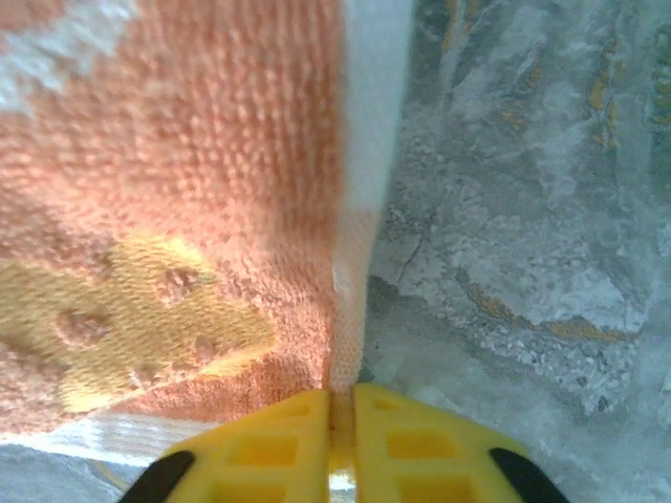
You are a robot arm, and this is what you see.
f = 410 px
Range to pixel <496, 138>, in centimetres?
8.6cm
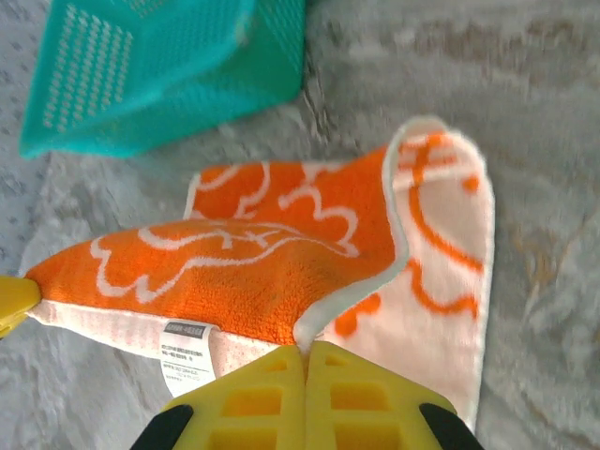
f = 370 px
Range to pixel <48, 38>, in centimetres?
43.4cm
